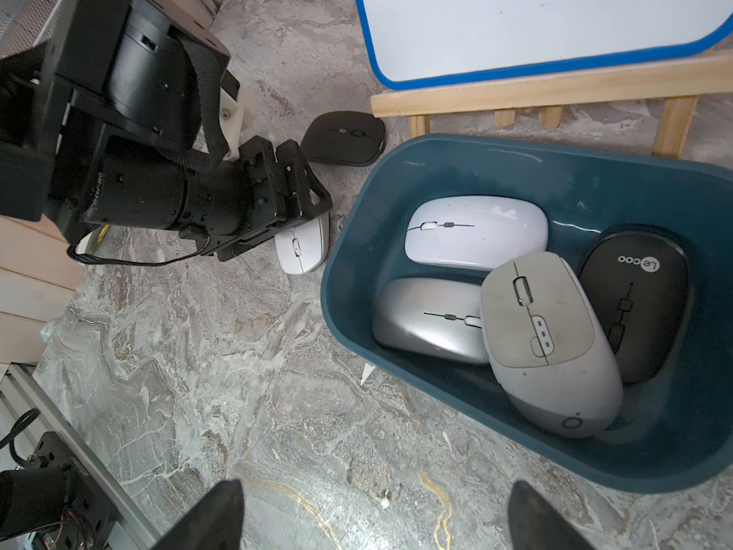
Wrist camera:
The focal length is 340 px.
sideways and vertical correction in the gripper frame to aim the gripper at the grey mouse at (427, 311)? You'd move 3.8 cm to the right and 3.7 cm down.
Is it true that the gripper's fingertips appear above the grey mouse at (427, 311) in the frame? No.
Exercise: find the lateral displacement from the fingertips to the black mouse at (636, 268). That's 16.3 cm to the right.
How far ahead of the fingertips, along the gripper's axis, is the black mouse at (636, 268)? 14.0 cm more.
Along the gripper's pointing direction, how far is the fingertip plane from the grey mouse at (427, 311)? 17.3 cm or so.
